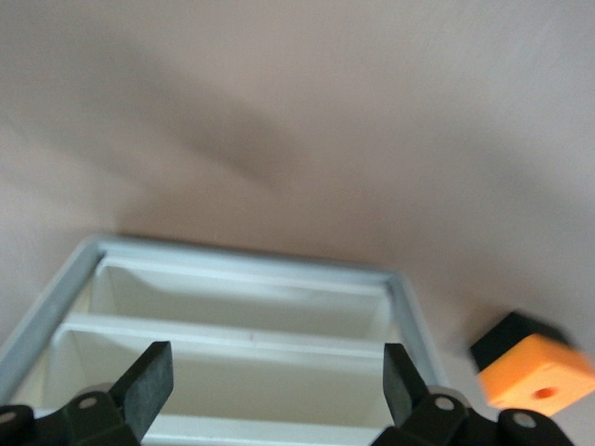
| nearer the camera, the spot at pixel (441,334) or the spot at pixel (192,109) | The spot at pixel (192,109). |
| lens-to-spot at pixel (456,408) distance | 4.0 inches. |
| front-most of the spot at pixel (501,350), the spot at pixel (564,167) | The spot at pixel (564,167). |
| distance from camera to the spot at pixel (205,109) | 10.1 inches. |
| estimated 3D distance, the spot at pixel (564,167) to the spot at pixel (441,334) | 8.2 inches. |
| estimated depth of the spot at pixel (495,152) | 10.7 inches. |
